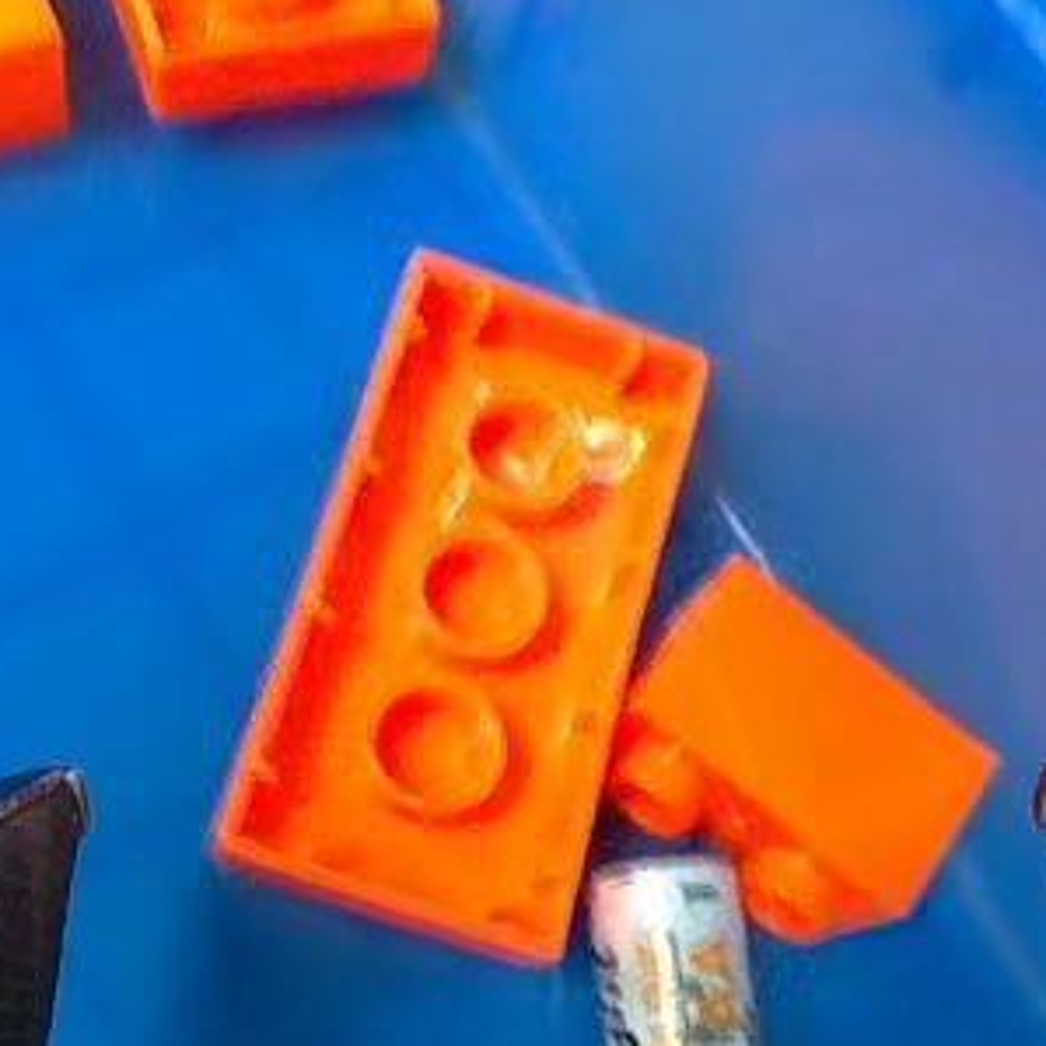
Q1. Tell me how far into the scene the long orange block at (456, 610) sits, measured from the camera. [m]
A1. Maybe 0.125 meters.

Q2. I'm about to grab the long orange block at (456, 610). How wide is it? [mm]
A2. I'd put it at 30 millimeters.

